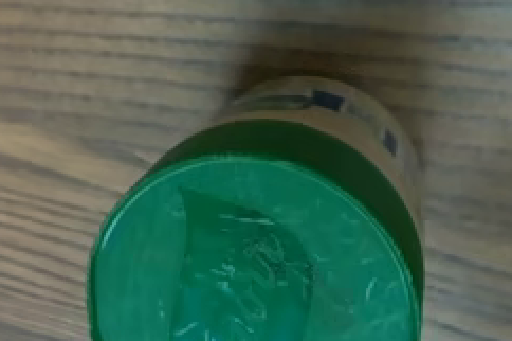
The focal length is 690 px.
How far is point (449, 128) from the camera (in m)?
0.201
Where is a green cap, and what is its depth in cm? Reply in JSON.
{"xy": [257, 263], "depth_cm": 12.4}
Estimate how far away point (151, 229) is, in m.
0.126
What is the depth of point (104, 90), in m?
0.217
